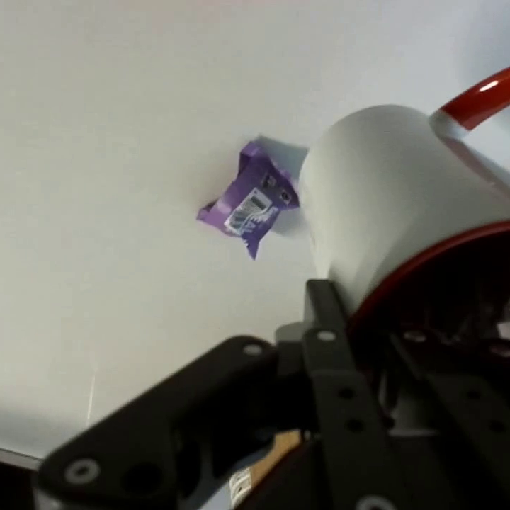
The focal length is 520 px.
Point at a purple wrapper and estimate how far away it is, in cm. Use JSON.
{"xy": [259, 195], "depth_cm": 28.9}
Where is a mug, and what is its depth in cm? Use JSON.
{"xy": [407, 197], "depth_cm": 15.3}
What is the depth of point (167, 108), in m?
0.275
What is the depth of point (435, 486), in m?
0.083
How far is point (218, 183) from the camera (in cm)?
30.9
